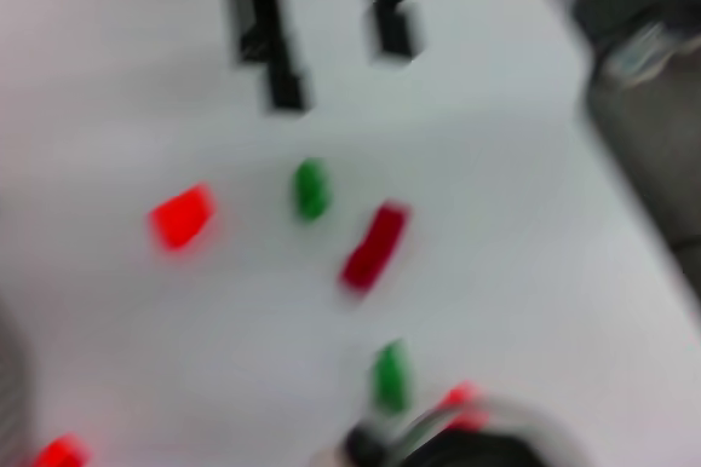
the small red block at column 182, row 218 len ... 3.5cm
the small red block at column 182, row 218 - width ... 2.3cm
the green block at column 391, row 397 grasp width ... 1.5cm
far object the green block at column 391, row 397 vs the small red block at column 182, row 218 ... the small red block
